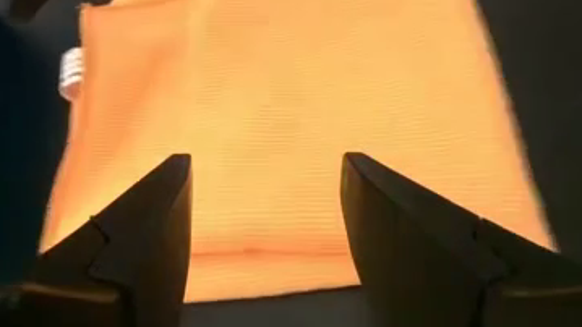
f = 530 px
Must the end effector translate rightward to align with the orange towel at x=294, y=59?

Yes

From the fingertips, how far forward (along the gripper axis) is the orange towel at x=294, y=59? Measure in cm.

13.0 cm

